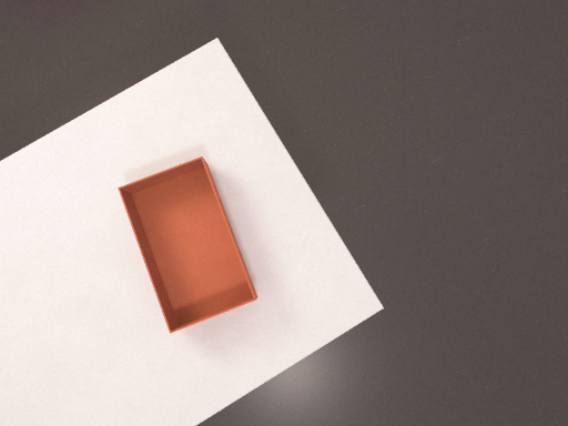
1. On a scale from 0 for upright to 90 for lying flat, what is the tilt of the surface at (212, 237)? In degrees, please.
90
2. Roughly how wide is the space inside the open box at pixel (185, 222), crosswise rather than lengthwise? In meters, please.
0.139
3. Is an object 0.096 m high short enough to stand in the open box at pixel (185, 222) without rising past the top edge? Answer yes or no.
no
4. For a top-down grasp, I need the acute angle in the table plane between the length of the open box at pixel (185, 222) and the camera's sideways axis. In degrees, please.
69
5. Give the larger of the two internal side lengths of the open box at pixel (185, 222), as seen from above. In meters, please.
0.242
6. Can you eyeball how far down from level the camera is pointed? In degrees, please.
84
